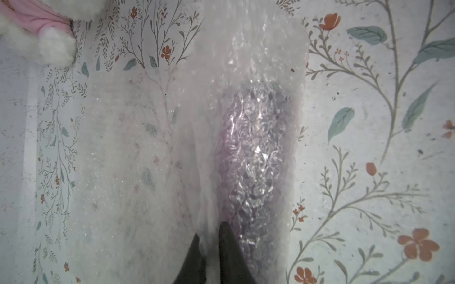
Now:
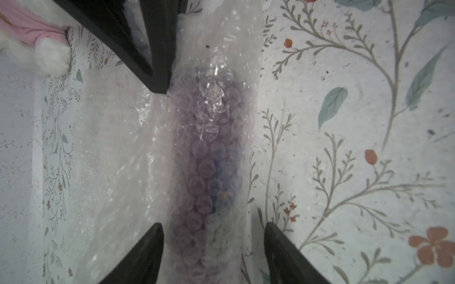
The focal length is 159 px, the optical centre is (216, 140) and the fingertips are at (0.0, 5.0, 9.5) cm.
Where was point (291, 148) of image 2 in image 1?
[302, 156]
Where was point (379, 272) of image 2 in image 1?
[373, 265]
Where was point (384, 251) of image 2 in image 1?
[377, 247]
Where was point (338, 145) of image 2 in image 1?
[344, 157]
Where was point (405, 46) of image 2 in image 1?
[404, 79]
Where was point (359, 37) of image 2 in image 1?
[367, 66]
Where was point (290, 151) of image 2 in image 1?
[302, 160]
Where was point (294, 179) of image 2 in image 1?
[304, 185]
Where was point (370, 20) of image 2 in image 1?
[376, 53]
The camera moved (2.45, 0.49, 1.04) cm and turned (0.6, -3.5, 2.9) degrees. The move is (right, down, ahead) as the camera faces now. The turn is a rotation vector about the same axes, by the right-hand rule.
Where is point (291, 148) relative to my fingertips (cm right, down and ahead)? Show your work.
Same point in image 1: (302, 156)
Lens distortion: small
Corrected for the turn = (302, 156) rotated by (-0.6, 3.5, -2.9) degrees = (316, 154)
Disparity in x = 316 - 291 = 25 px
Pixels from centre = 316 - 216 = 100 px
Depth = (focal length · move right - pixels from centre · move ahead) / disparity = (159 · 2.45 - 100 · 1.04) / 25 = (389.55 - 104) / 25 = 285.55 / 25 = 11.4 cm
Right of the camera = (x - centre x) · depth / focal length = (291 - 216) · 11.4 / 159 = 5.4 cm
Down from the camera = (y - centre y) · depth / focal length = (148 - 140) · 11.4 / 159 = 0.6 cm
From the fingertips = (right, down, depth) - fingertips = (5.4, 0.6, 11.4) - (0.0, 5.0, 9.5) = (5.4, -4.4, 1.9) cm
Between the fingers? no
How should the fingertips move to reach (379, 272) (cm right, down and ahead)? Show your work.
Same point in image 1: (373, 265)
Lens distortion: small
Corrected for the turn = (373, 265) rotated by (-0.6, 3.5, -2.9) degrees = (402, 267)
Disparity in x = 402 - 379 = 23 px
Pixels from centre = 402 - 216 = 186 px
Depth = (focal length · move right - pixels from centre · move ahead) / disparity = (159 · 2.45 - 186 · 1.04) / 23 = (389.55 - 193.44) / 23 = 196.11 / 23 = 8.5 cm
Right of the camera ≈ 8.7 cm
Down from the camera ≈ 6.5 cm
From the fingertips = (right, down, depth) - fingertips = (8.7, 6.5, 8.5) - (0.0, 5.0, 9.5) = (8.7, 1.5, -1.0) cm
Between the fingers? no
